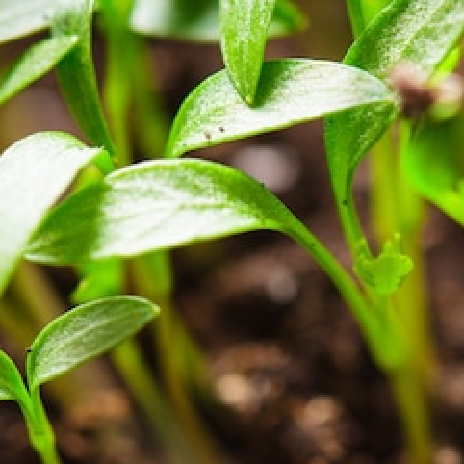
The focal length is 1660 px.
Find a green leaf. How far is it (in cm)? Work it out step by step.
Position in the image: (156, 212)
Edges: (37, 232), (274, 195)
Span in the image = √((274 - 37)² + (232 - 195)²) = 240 px
Real span ≈ 1.7 cm
Depth = focal length × real span / span in the image = 1660 × 1.7 / 240 = 11.8 cm
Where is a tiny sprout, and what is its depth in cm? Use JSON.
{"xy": [6, 382], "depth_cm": 12.9}
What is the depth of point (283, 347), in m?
0.17
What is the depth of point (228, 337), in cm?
17.8
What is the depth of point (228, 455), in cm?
16.9
